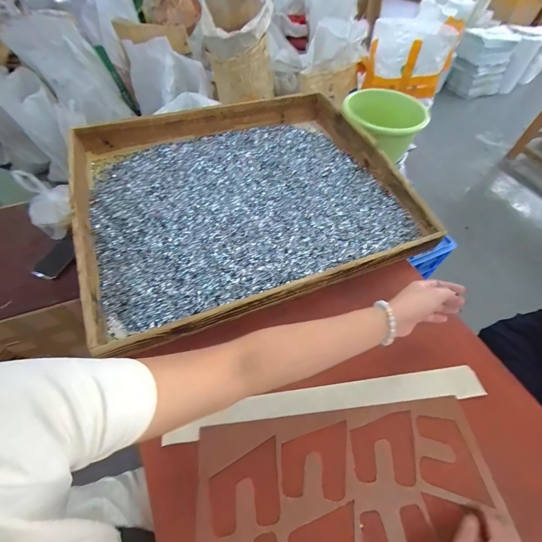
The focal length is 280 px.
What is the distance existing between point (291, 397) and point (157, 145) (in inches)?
28.84

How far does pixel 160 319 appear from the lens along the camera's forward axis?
49.5cm

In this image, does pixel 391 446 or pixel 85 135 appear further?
pixel 85 135

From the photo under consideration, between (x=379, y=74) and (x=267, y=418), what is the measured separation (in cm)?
170.5

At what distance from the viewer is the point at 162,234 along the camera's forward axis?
59.0 cm

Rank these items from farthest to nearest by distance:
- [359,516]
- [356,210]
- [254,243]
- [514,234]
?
[514,234] → [356,210] → [254,243] → [359,516]

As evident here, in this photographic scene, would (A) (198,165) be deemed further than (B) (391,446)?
Yes

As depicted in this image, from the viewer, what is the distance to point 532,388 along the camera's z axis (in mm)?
626

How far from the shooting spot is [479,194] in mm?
1852

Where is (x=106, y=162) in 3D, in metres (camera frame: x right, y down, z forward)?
(-0.439, -0.289, 0.746)

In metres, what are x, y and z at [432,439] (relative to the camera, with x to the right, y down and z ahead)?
(0.243, 0.253, 0.422)

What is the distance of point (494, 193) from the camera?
6.085ft

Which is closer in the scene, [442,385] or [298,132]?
[442,385]

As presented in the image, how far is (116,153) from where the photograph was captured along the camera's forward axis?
0.755m

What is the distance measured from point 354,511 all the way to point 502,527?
6.83 inches

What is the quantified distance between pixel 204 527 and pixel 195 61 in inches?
88.28

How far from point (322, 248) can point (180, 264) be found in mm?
294

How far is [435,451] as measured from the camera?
413 mm

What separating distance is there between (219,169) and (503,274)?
186.3 cm

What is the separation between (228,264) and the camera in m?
0.560

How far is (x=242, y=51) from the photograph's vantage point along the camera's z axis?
1320 mm

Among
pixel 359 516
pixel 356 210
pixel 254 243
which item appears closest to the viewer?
pixel 359 516

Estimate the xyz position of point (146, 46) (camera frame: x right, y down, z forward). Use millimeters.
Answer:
(-647, -1168, 1461)
